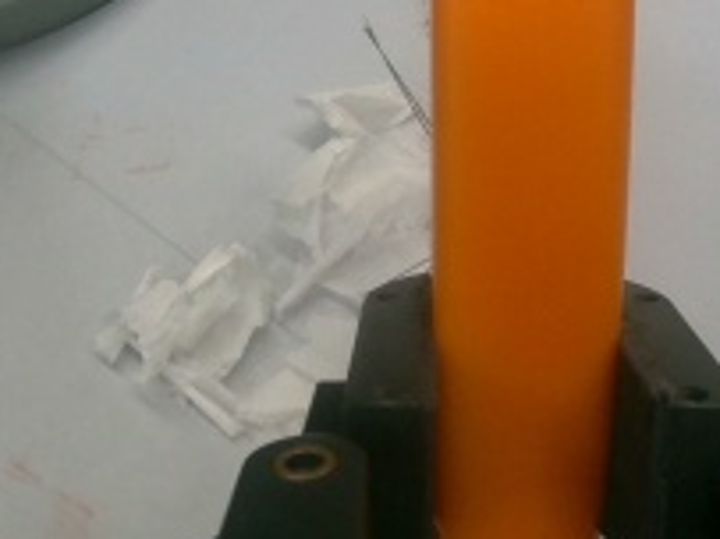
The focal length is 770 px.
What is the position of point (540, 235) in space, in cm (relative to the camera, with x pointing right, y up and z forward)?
(2.0, 0.4, 8.3)

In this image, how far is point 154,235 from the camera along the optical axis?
12.26 inches

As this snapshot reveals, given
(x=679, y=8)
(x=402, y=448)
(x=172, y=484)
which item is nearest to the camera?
(x=402, y=448)

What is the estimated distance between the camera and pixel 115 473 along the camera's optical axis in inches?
10.36

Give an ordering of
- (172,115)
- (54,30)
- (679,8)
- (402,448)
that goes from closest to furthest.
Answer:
(402,448) → (679,8) → (172,115) → (54,30)

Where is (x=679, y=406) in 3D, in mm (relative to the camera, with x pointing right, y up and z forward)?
(31, -13, 71)

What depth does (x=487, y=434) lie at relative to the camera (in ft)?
0.285

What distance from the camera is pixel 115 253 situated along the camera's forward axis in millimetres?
313

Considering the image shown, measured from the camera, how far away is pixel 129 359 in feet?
0.935

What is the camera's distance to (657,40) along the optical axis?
291 millimetres

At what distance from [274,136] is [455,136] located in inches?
9.58

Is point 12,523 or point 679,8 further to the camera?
point 679,8

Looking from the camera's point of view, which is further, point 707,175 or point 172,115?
point 172,115

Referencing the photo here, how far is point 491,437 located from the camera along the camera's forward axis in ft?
0.285

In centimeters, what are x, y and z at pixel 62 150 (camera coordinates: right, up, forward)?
(-12.7, 5.1, 35.0)

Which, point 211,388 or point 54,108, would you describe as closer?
point 211,388

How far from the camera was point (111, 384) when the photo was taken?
0.282m

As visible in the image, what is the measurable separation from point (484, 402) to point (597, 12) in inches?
1.73

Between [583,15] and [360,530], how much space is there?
5.5 cm

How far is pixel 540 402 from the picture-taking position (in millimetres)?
85

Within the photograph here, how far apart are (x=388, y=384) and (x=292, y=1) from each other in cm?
31.0

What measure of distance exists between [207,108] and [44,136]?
77 millimetres
